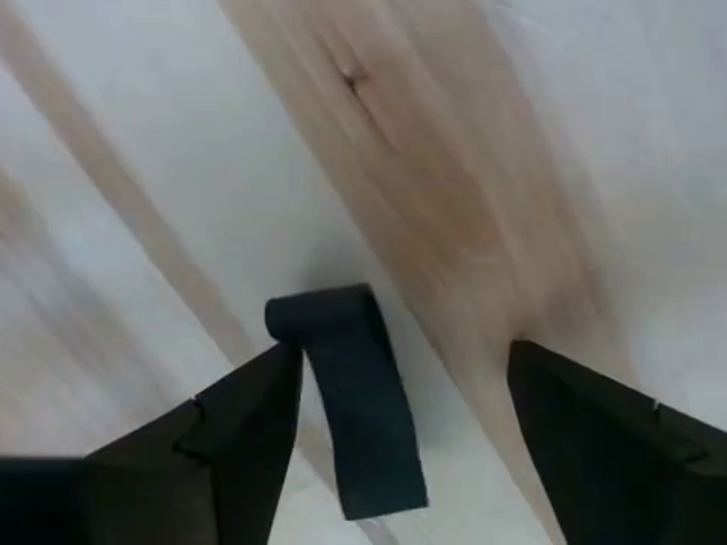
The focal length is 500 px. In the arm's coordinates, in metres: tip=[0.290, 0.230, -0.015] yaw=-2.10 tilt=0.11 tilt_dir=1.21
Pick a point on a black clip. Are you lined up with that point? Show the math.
Black clip: pixel (349, 397)
Spot straight below the gripper: (409, 358)
Gap right in the image ≈ -0.012 m
Gap up in the image ≈ -0.005 m
Image right, in the arm's axes = (cos(yaw), sin(yaw)) = (cos(-2.10), sin(-2.10)) = (-0.505, -0.863)
Image up, in the arm's axes = (-sin(yaw), cos(yaw)) = (0.863, -0.505)
Move = gap right · image right + gap up · image up = -0.012 · (-0.505, -0.863) + (-0.005) · (0.863, -0.505) = (0.002, 0.013) m
Target = tip + move = (0.290, 0.230) + (0.002, 0.013) = (0.292, 0.243) m
Distance to move = √(0.002² + 0.013²) = 0.013 m
Lined up (within 0.02 m)? 0.013 < 0.02, so yes
